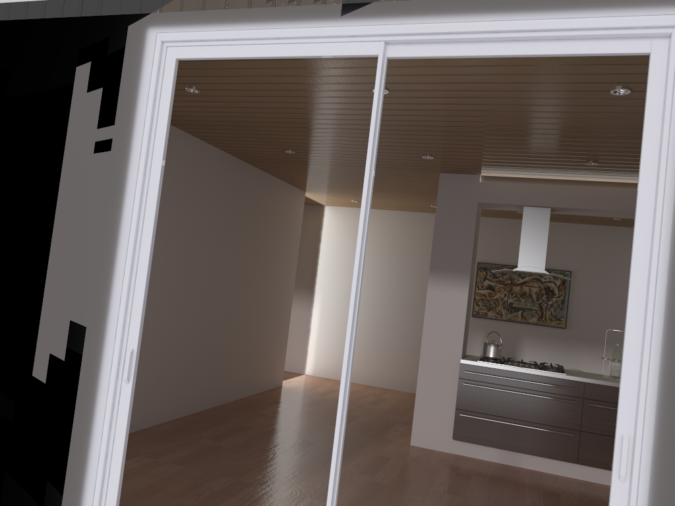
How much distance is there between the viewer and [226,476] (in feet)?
13.9

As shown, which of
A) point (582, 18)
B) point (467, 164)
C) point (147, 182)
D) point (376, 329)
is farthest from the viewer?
point (376, 329)

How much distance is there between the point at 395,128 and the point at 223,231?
250 centimetres

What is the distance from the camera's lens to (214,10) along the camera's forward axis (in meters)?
2.77

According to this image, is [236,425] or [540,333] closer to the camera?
[236,425]

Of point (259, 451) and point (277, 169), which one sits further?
point (277, 169)

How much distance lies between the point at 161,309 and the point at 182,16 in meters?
3.07

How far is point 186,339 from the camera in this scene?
5.70 m

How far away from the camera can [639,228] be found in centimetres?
216

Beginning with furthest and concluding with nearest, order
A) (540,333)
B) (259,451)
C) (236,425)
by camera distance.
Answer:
(540,333), (236,425), (259,451)

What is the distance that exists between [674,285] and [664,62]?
836 millimetres

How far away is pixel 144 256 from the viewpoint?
9.22 ft

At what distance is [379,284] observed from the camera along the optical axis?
29.4 feet

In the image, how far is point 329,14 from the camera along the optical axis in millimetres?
2573

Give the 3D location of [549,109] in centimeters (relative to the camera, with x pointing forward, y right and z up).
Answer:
(360, 130, 89)

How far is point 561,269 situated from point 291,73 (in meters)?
5.91

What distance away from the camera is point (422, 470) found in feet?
16.2

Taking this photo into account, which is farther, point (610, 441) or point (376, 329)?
point (376, 329)

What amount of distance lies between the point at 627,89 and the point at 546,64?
1.73 ft

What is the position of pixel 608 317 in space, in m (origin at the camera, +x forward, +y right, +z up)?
(7.91, 3.67, -0.88)

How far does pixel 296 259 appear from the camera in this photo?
26.5ft

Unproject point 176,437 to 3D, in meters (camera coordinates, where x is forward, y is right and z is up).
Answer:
(5.06, -1.40, -1.60)

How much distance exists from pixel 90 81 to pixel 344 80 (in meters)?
1.41
